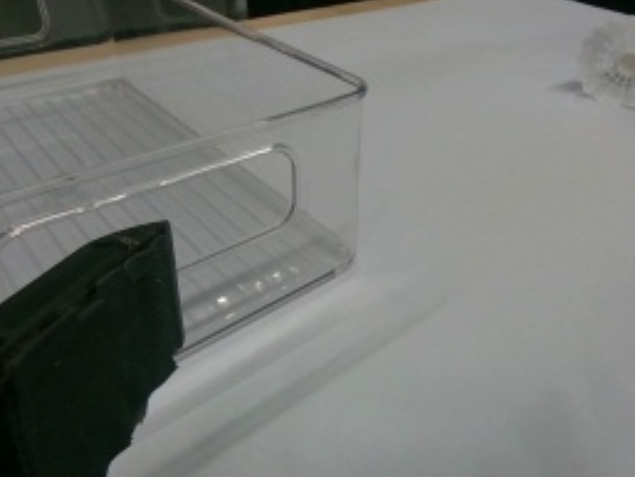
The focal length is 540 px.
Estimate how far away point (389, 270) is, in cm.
22.9
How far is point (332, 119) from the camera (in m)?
0.17
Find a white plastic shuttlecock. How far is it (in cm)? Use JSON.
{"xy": [626, 50], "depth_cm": 39.2}
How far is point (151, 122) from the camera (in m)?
0.32
